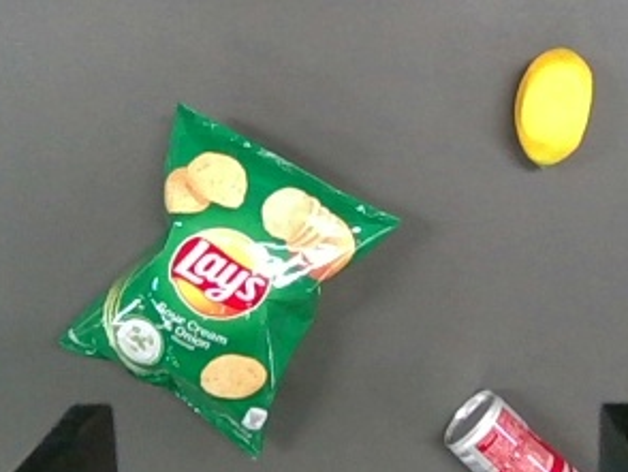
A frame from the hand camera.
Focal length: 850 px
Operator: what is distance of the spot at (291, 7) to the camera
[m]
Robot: ~0.561m
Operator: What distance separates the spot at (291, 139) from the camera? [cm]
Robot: ~58.4cm
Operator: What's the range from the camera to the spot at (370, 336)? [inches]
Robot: ~24.2in
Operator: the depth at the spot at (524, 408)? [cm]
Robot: ~61.9cm
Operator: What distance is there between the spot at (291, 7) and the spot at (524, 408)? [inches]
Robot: ~13.0in
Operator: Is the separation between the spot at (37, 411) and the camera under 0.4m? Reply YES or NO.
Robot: NO
